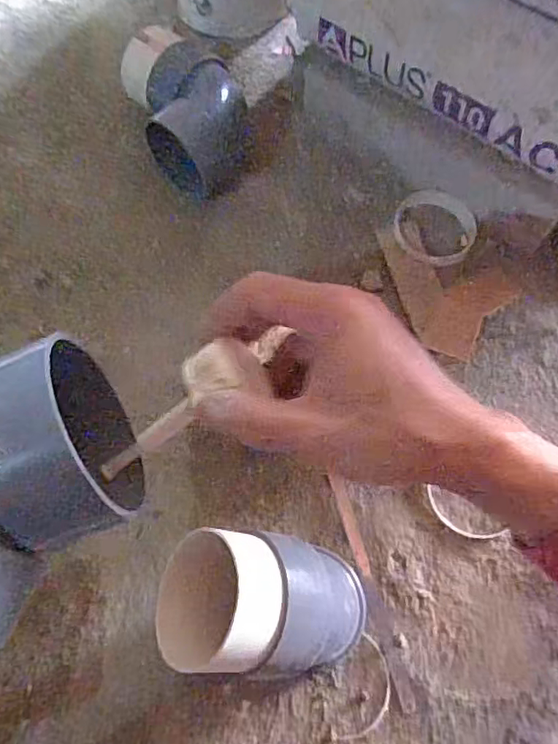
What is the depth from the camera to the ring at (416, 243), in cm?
64.1
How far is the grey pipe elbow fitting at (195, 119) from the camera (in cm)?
67.1
